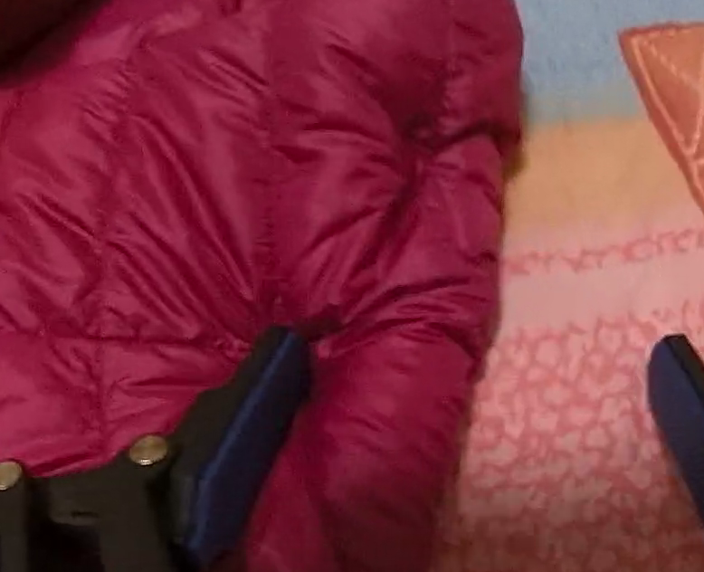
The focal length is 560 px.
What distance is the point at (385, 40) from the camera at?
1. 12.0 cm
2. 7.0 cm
1
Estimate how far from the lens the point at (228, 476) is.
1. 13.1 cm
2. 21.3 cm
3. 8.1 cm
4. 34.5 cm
3
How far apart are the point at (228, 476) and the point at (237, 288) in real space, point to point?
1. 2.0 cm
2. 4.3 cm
2
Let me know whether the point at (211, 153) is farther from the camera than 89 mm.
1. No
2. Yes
2
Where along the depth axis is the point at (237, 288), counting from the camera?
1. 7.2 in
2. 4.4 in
2
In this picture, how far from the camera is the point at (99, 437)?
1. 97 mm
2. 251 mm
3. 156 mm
1
